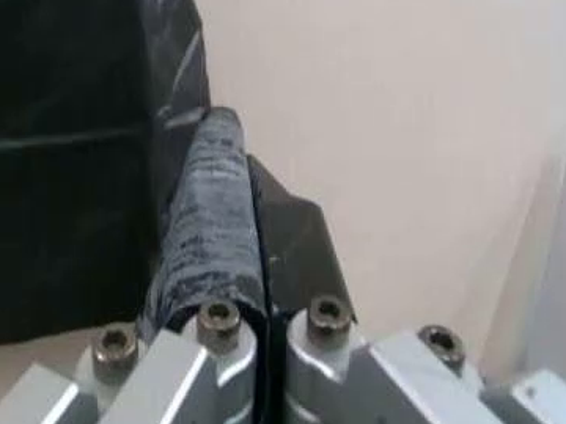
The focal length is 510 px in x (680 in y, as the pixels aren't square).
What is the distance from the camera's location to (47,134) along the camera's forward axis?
333 mm

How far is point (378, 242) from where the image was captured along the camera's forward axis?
2.258 ft

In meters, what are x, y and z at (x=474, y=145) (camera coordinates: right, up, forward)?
(0.262, 0.071, 0.768)

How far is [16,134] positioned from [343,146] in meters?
0.377

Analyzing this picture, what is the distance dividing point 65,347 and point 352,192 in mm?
358

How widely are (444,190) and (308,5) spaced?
32.7 cm

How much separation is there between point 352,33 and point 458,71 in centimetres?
19.7

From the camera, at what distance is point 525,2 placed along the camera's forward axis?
75.4 cm

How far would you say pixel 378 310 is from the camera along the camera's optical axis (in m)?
0.725

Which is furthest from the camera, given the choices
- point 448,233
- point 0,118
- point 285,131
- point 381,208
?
point 448,233

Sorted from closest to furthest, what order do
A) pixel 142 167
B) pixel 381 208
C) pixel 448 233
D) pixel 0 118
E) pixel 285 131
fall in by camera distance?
pixel 0 118 < pixel 142 167 < pixel 285 131 < pixel 381 208 < pixel 448 233

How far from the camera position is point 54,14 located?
32.2cm

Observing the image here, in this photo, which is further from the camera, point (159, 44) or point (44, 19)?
point (159, 44)

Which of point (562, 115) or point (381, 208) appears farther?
point (562, 115)

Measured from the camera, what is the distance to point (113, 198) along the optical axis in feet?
1.200

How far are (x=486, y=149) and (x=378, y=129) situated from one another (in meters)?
0.236

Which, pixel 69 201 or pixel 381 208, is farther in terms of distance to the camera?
pixel 381 208

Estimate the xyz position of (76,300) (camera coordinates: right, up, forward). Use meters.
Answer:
(-0.155, -0.051, 0.365)

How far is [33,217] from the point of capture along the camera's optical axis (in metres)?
0.339

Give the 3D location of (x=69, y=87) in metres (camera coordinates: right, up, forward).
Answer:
(-0.149, 0.066, 0.335)

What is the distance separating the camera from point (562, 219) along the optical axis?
92.4 centimetres

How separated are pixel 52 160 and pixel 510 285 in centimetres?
82.6

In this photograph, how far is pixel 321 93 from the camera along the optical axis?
56.4cm
